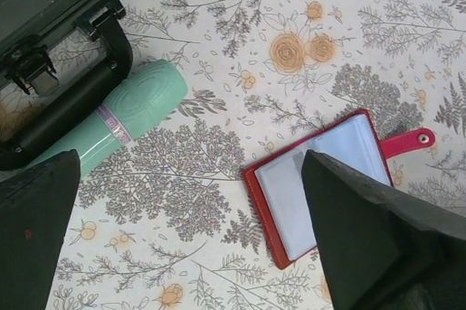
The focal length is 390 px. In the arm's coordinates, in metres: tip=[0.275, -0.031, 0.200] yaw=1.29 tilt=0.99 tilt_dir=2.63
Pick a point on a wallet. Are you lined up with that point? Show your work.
Wallet: at (345, 140)
Going straight down, the gripper lands at: (122, 150)
Offset right in the picture ≈ 0.220 m
Offset up in the picture ≈ 0.009 m
Picture right, in the arm's axes = (cos(yaw), sin(yaw)) = (cos(1.29), sin(1.29)) = (0.277, 0.961)
Picture up, in the arm's axes = (-sin(yaw), cos(yaw)) = (-0.961, 0.277)
Move = offset right × picture right + offset up × picture up = 0.220 × (0.277, 0.961) + 0.009 × (-0.961, 0.277) = (0.052, 0.214) m
Target = tip + move = (0.275, -0.031) + (0.052, 0.214) = (0.327, 0.183) m
Length of the move = √(0.052² + 0.214²) = 0.220 m
Lined up (within 0.02 m)? 0.220 ≥ 0.02, so no
